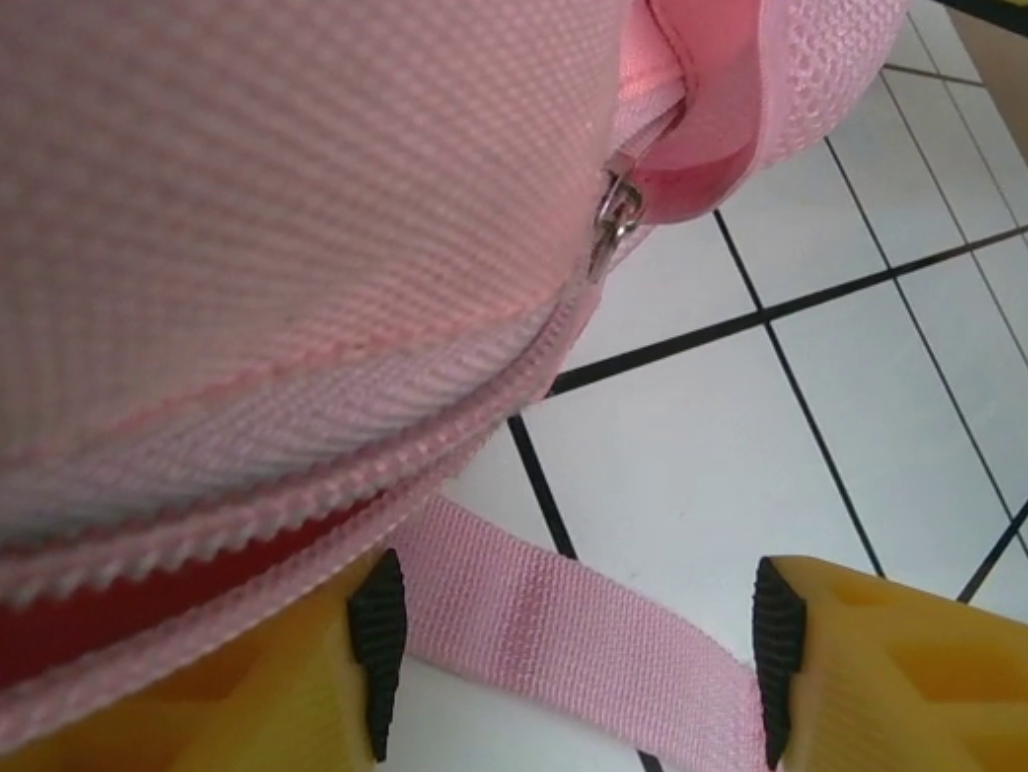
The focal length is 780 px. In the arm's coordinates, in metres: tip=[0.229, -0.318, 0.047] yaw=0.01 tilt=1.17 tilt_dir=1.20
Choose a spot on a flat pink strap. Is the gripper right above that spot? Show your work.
Flat pink strap: pixel (531, 607)
Going straight down, the gripper lands at: (414, 633)
Offset right in the image ~ 0.022 m
Offset up in the image ~ 0.007 m
Image right, in the arm's axes = (cos(yaw), sin(yaw)) = (cos(0.01), sin(0.01)) = (1.000, 0.010)
Image up, in the arm's axes = (-sin(yaw), cos(yaw)) = (-0.010, 1.000)
Move = offset right * image right + offset up * image up = 0.022 * (1.000, 0.010) + 0.007 * (-0.010, 1.000) = (0.022, 0.007) m
New position = tip + move = (0.229, -0.318) + (0.022, 0.007) = (0.251, -0.311) m
Distance to move = sqrt(0.022**2 + 0.007**2) = 0.023 m
Lined up (within 0.02 m)? 0.023 >= 0.02, so no
